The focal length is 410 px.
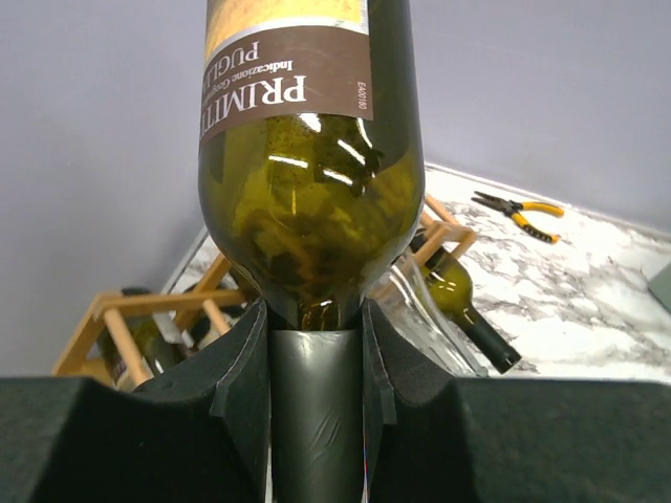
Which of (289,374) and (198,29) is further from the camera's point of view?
(198,29)

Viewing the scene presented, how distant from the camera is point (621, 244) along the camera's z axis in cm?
70.9

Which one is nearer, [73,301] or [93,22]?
[93,22]

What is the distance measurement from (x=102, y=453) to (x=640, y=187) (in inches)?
33.45

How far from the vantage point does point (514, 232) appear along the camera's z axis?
71.4 centimetres

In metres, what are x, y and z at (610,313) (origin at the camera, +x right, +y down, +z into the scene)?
(0.425, 0.090, 0.637)

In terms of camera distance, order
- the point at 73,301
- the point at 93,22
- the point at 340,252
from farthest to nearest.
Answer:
the point at 73,301, the point at 93,22, the point at 340,252

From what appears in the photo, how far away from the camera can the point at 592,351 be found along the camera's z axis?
602 mm

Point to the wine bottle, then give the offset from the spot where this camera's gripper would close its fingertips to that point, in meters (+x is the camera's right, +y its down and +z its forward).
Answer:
[316, 178], offset (0.001, -0.039, -0.045)

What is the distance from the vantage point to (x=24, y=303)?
429 mm

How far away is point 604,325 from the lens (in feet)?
2.055

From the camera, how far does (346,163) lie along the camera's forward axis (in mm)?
107

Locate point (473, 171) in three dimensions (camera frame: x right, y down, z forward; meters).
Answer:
(0.256, -0.163, 0.782)

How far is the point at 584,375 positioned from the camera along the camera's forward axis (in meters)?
0.582

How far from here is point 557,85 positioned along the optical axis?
60.2 cm

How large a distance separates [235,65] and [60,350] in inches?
20.56

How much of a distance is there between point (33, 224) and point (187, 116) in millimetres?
275

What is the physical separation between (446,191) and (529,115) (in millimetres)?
183
